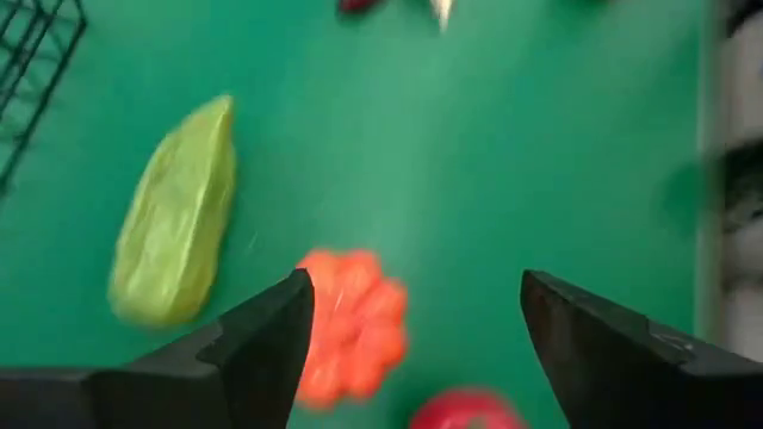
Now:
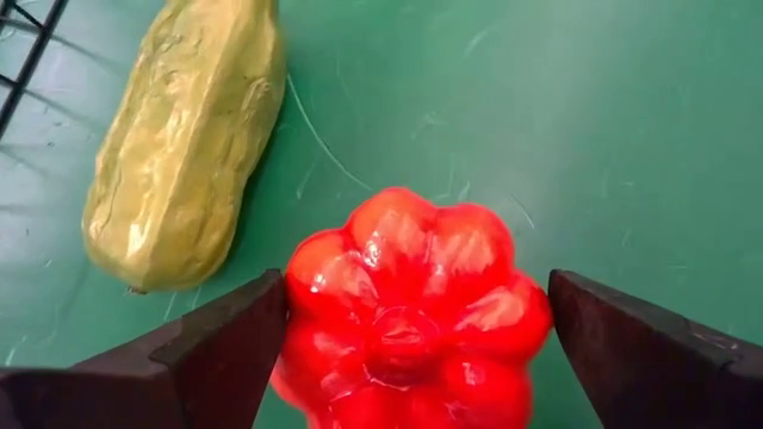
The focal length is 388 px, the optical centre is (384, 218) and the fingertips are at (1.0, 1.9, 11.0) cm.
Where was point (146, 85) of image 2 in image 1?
[156, 197]
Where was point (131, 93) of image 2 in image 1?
[143, 201]
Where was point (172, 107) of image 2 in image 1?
[177, 211]
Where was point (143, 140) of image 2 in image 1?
[157, 232]
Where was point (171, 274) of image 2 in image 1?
[180, 314]
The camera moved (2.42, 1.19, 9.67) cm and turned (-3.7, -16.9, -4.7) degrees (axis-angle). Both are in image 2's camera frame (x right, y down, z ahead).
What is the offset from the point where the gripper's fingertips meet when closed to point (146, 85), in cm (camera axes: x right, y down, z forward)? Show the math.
Match in image 1: (156, 197)
Lens distortion: small
Corrected for the turn = (156, 197) rotated by (3.7, 16.9, 4.7) degrees = (293, 163)
Disparity in x = 293 - 146 = 147 px
Pixels from centre = 293 - 384 = -91 px
Depth = (focal length * move right - pixels from centre * move ahead) / disparity = (388 * 2.42 - (-91) * 9.67) / 147 = (938.96 - (-879.97)) / 147 = 1818.93 / 147 = 12.4 cm
Right of the camera = (x - centre x) * depth / focal length = (146 - 384) * 12.4 / 388 = -7.6 cm
Down from the camera = (y - centre y) * depth / focal length = (85 - 218) * 12.4 / 388 = -4.3 cm
From the fingertips = (right, down, depth) - fingertips = (-7.6, -4.3, 12.4) - (1.0, 1.9, 11.0) = (-8.6, -6.2, 1.4) cm
Between the fingers? no
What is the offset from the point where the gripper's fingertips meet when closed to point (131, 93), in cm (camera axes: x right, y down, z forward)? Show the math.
Match in image 1: (143, 201)
Lens distortion: small
Corrected for the turn = (143, 201) rotated by (3.7, 16.9, 4.7) degrees = (282, 166)
Disparity in x = 282 - 131 = 151 px
Pixels from centre = 282 - 384 = -102 px
Depth = (focal length * move right - pixels from centre * move ahead) / disparity = (388 * 2.42 - (-102) * 9.67) / 151 = (938.96 - (-986.34)) / 151 = 1925.3 / 151 = 12.8 cm
Right of the camera = (x - centre x) * depth / focal length = (131 - 384) * 12.8 / 388 = -8.3 cm
Down from the camera = (y - centre y) * depth / focal length = (93 - 218) * 12.8 / 388 = -4.1 cm
From the fingertips = (right, down, depth) - fingertips = (-8.3, -4.1, 12.8) - (1.0, 1.9, 11.0) = (-9.3, -6.0, 1.8) cm
Between the fingers? no
